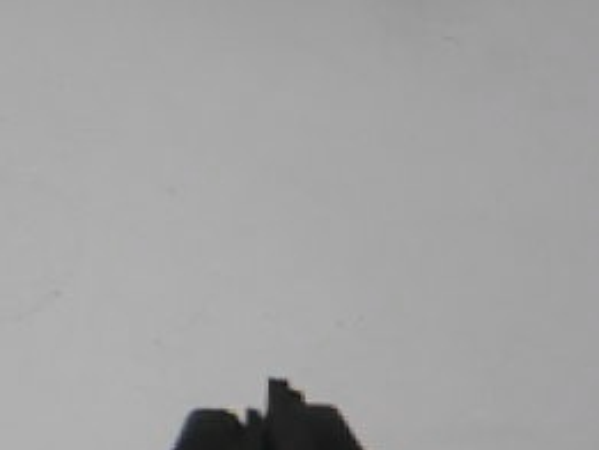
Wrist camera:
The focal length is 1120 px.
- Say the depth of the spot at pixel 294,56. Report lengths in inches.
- Roughly 14.9 inches from the viewpoint.
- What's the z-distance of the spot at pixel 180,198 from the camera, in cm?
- Approximately 35.5 centimetres.
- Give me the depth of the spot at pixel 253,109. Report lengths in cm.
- Somewhere near 36.9 centimetres.
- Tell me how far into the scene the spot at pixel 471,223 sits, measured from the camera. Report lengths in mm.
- Approximately 359 millimetres.
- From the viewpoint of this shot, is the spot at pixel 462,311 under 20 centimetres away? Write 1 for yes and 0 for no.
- 0
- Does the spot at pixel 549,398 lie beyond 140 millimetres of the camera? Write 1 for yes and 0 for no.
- 1
